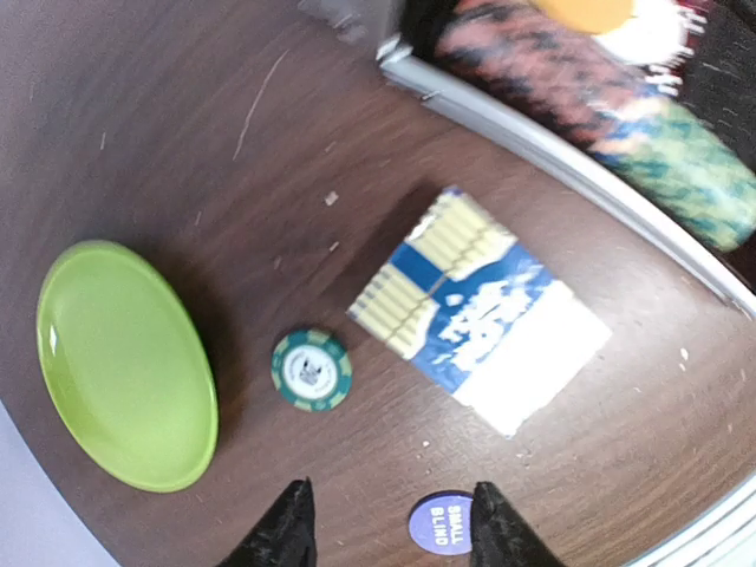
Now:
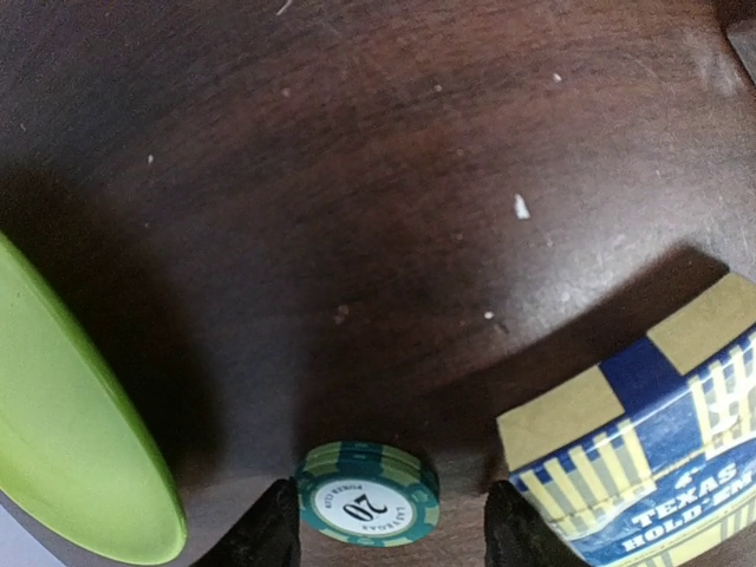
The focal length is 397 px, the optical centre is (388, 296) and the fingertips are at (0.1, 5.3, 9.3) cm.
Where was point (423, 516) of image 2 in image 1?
[340, 368]
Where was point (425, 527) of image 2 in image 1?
[346, 378]
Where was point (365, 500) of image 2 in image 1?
[308, 363]
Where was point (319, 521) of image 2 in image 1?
[291, 394]
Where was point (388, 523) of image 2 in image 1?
[325, 383]
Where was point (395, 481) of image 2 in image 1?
[316, 340]
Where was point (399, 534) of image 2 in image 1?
[335, 391]
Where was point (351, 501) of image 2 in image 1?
[302, 368]
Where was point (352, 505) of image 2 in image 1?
[303, 372]
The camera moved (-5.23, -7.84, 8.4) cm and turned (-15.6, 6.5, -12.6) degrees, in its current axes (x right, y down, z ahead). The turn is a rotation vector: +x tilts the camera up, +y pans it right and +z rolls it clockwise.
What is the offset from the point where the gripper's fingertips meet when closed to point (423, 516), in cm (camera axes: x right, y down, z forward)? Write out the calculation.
Same point in image 1: (340, 368)
Lens distortion: too large to triangulate
Estimated depth ≈ 9.1 cm
Right of the camera ≈ 0.9 cm
Down from the camera ≈ 5.6 cm
Offset = (right, down, depth) − fingertips = (0.9, 5.6, 9.1) − (0.1, 5.3, 9.3) = (0.8, 0.3, -0.2) cm
Between the fingers? yes
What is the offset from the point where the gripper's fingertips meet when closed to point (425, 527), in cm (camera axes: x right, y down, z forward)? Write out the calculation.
Same point in image 1: (346, 378)
Lens distortion: too large to triangulate
Estimated depth ≈ 9.3 cm
Right of the camera ≈ 1.0 cm
Down from the camera ≈ 6.1 cm
Offset = (right, down, depth) − fingertips = (1.0, 6.1, 9.3) − (0.1, 5.3, 9.3) = (0.9, 0.8, 0.0) cm
Between the fingers? yes
